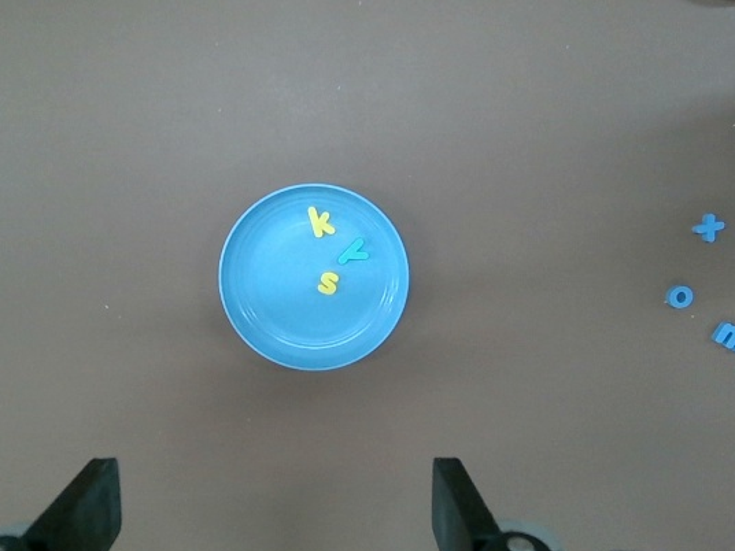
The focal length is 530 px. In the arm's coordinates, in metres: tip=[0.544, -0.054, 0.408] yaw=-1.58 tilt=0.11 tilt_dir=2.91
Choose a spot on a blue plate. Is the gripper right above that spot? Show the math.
Blue plate: at (314, 259)
Where the gripper would land: (310, 254)
Gap right in the image ≈ 0.004 m
Gap up in the image ≈ -0.006 m
Image right, in the arm's axes = (cos(yaw), sin(yaw)) = (cos(-1.58), sin(-1.58)) = (-0.009, -1.000)
Image up, in the arm's axes = (-sin(yaw), cos(yaw)) = (1.000, -0.009)
Move = gap right × image right + gap up × image up = 0.004 × (-0.009, -1.000) + (-0.006) × (1.000, -0.009) = (-0.006, -0.004) m
New position = tip + move = (0.544, -0.054) + (-0.006, -0.004) = (0.538, -0.058) m
Distance to move = √((-0.006)² + (-0.004)²) = 0.007 m
Lined up (within 0.02 m)? 0.007 < 0.02, so yes
